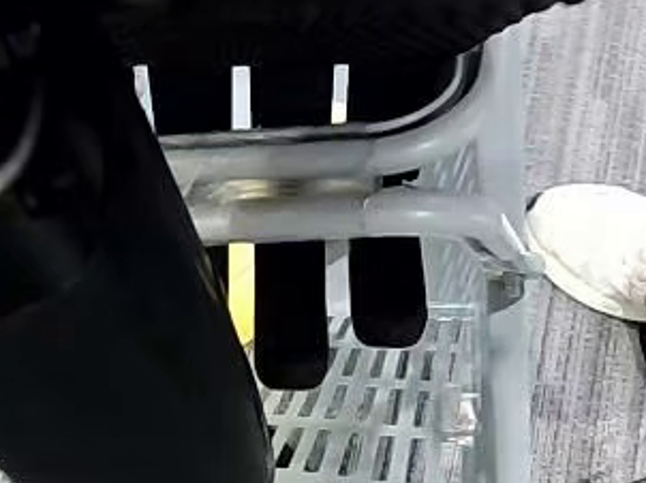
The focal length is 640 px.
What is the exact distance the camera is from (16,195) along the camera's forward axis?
4.5 centimetres

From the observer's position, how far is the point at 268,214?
0.106 metres

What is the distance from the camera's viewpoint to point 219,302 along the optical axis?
67 millimetres

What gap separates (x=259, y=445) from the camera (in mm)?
84

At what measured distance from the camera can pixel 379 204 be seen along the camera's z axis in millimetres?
109

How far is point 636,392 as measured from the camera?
610 millimetres

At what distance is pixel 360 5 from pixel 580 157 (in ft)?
2.140

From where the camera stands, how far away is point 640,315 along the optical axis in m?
0.615

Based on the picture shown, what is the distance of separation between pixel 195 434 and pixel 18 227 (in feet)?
0.108

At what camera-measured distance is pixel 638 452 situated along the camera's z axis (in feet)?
1.961

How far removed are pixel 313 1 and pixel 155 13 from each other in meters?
0.013

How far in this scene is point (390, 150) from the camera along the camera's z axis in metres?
0.106

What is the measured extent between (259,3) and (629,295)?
62.5cm

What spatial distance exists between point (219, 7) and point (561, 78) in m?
0.684

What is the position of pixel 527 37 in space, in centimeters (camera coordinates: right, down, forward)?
(20.1, -20.4, 68.1)

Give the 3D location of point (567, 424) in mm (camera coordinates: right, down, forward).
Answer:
(216, 164, 596)

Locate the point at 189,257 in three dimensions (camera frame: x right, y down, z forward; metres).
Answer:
(-0.013, 0.002, 0.060)
